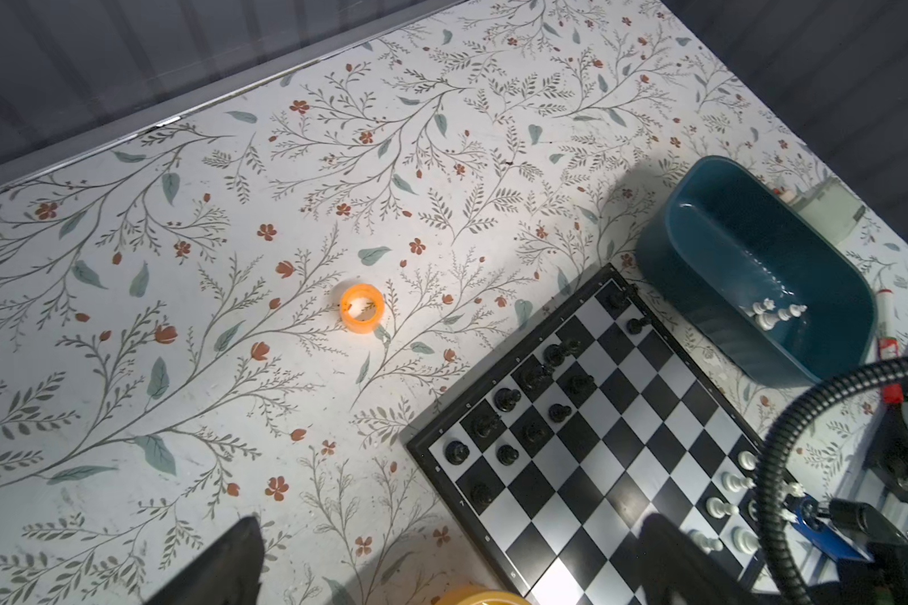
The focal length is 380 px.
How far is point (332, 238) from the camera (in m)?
0.372
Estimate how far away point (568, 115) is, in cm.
49.4
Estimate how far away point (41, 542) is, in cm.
25.9
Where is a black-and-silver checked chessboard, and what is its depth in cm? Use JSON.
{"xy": [648, 444], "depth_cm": 35.7}
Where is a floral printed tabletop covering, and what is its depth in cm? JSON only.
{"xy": [145, 390], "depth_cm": 29.9}
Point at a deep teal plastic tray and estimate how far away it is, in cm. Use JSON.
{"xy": [727, 251], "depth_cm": 47.4}
